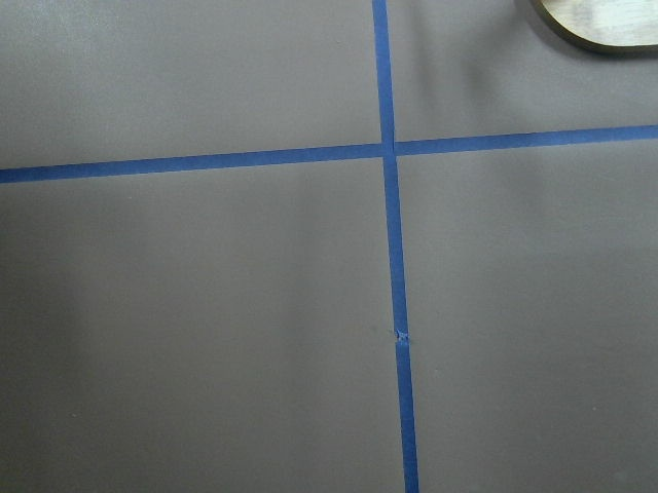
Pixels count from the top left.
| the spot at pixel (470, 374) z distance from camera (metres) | 0.336 |
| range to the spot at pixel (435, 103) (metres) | 0.336 |
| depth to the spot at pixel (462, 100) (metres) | 0.336 |
